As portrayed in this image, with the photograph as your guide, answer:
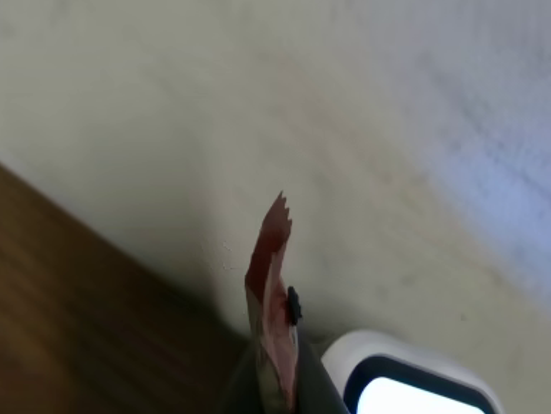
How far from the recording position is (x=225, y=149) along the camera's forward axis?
0.171 meters

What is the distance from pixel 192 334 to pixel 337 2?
14.5 cm

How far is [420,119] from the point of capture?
14.9 cm

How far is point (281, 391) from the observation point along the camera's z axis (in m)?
0.073

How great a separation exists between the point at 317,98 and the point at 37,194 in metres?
0.128

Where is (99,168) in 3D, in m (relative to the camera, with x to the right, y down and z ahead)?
(-0.071, -0.016, 0.188)

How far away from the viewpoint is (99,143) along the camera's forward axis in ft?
0.595

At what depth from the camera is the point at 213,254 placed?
20.2 cm

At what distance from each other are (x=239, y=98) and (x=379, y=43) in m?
0.049

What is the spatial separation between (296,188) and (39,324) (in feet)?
0.348

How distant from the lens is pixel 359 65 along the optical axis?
143 mm

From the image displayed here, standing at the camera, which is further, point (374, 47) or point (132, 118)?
point (132, 118)

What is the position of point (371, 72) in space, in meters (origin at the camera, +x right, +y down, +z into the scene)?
(0.030, -0.042, 0.144)

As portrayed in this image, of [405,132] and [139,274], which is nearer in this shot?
[405,132]

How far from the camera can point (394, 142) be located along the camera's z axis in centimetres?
15.6

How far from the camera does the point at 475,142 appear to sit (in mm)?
150

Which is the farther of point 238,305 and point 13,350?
point 238,305

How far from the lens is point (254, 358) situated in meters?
0.085

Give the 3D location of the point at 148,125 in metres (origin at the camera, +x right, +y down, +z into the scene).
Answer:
(-0.047, -0.030, 0.172)

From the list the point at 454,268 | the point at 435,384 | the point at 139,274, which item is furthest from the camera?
the point at 139,274

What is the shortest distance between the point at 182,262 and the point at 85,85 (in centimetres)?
8.5

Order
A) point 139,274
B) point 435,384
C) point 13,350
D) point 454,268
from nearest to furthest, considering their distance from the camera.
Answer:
point 435,384 → point 13,350 → point 454,268 → point 139,274

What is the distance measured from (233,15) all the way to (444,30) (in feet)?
0.205
